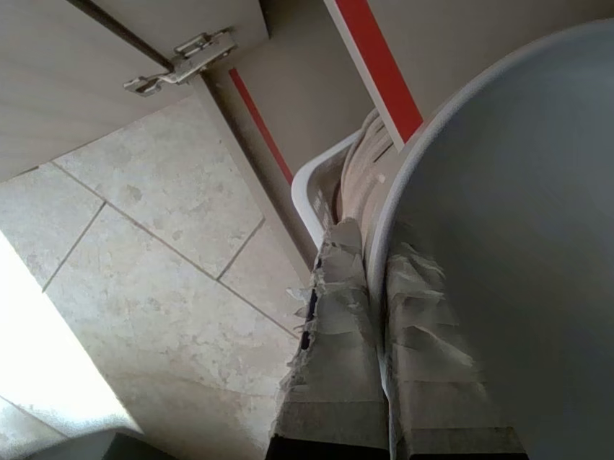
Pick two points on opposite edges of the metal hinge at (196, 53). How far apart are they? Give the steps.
Physical span ≈ 11.1 cm
Edge pixels: (134, 92), (230, 33)
Span in the image = sqrt((230 - 134)^2 + (92 - 33)^2) = 113 px
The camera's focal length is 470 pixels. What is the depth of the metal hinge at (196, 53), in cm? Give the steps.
Distance from the camera = focal length * physical span / span in the image = 470 * 11.1 / 113 = 46.2 cm
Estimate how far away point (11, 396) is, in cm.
68.9
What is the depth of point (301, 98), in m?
0.552
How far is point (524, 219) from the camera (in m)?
0.173
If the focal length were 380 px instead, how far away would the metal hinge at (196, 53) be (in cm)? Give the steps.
Distance from the camera = focal length * physical span / span in the image = 380 * 11.1 / 113 = 37.3 cm
